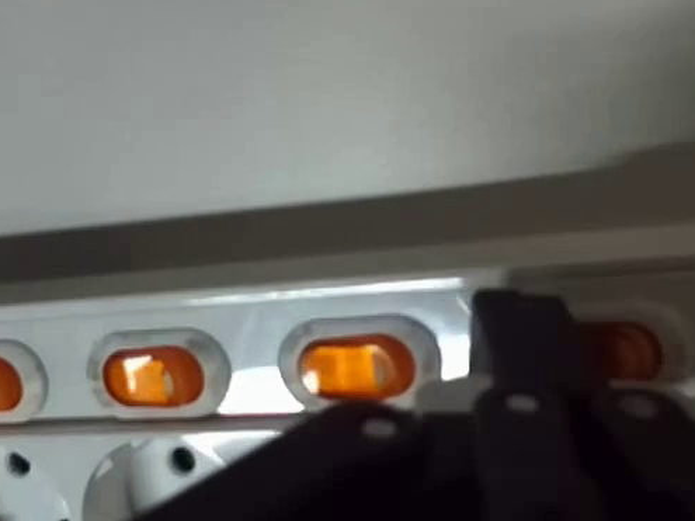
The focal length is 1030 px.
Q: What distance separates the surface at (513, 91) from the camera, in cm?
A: Close to 20.6 centimetres.
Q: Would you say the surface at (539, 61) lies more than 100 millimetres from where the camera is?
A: yes
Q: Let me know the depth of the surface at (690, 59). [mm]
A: The surface at (690, 59) sits about 195 millimetres away.
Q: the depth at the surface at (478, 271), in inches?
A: 6.8 inches.
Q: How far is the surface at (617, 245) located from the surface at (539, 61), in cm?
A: roughly 4.6 centimetres
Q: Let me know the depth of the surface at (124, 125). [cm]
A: Depth: 23.4 centimetres.
